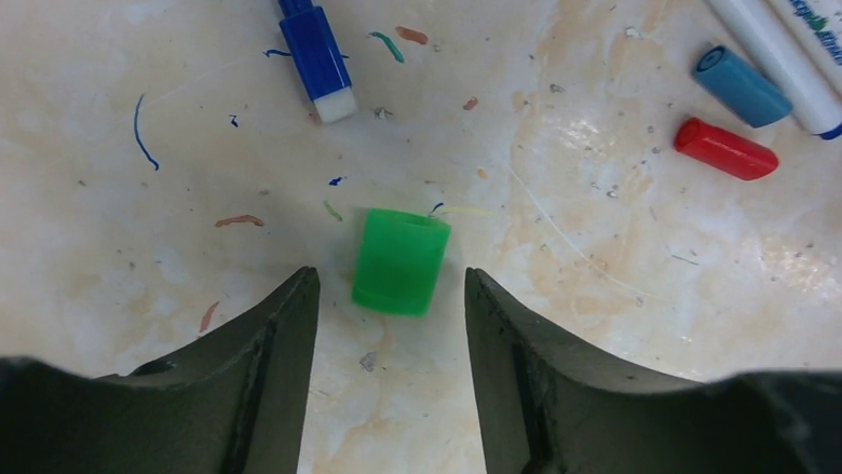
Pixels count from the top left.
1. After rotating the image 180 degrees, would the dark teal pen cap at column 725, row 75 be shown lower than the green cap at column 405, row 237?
yes
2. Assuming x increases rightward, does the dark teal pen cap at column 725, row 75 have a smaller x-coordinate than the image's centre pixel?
no
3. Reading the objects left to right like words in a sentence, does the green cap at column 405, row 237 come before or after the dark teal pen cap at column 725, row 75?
before
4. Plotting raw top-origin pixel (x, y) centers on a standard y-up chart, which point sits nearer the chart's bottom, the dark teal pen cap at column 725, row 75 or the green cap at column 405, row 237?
the dark teal pen cap
